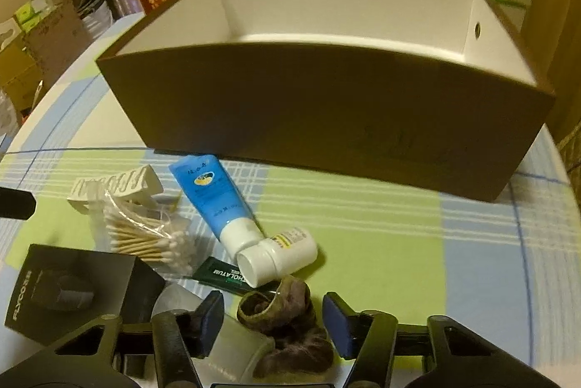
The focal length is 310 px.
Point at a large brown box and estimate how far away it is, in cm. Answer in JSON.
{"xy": [382, 71], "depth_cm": 15.7}
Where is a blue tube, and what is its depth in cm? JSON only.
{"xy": [209, 188], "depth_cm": 25.3}
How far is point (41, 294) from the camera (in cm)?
18.7
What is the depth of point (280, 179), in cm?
26.5
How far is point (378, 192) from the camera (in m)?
0.242
